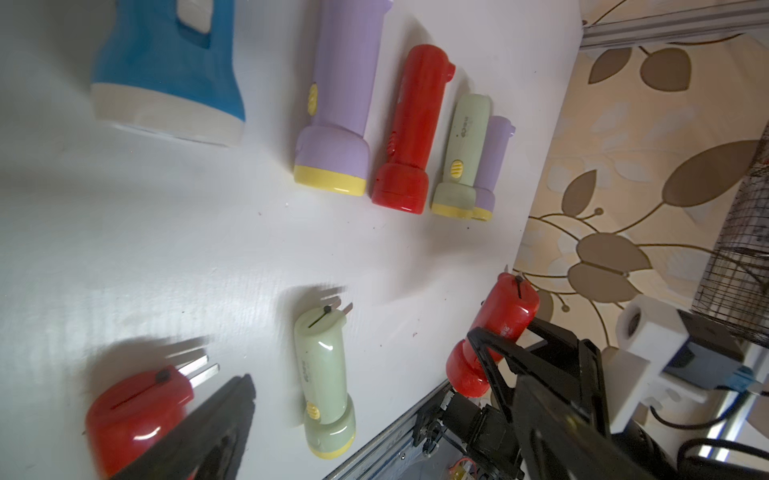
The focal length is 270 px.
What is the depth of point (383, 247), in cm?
26.9
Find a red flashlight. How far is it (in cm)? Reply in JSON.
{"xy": [401, 185], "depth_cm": 21.1}
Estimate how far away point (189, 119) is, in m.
0.10
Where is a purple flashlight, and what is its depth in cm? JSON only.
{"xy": [332, 147], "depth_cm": 15.3}
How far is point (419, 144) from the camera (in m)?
0.21
